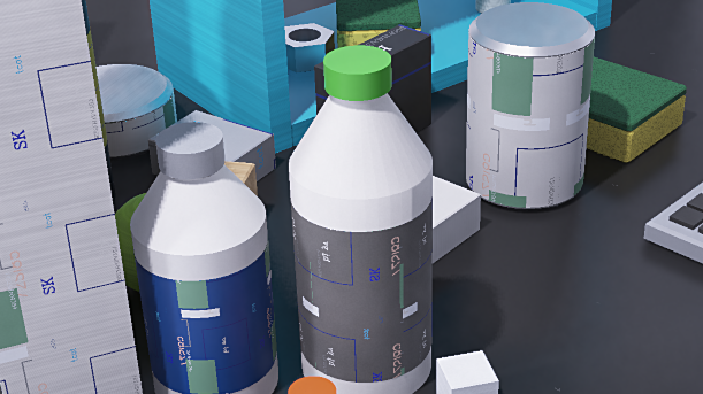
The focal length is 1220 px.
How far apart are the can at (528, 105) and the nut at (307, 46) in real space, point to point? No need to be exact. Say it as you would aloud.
two hundred twenty-six millimetres
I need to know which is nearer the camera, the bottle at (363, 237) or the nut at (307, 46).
the bottle
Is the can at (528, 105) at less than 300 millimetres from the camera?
no
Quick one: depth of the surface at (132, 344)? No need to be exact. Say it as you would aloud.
five hundred sixty millimetres
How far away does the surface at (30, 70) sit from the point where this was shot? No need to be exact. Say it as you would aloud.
four hundred seventy-nine millimetres
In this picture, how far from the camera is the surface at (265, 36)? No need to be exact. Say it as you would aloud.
seven hundred seventy-three millimetres
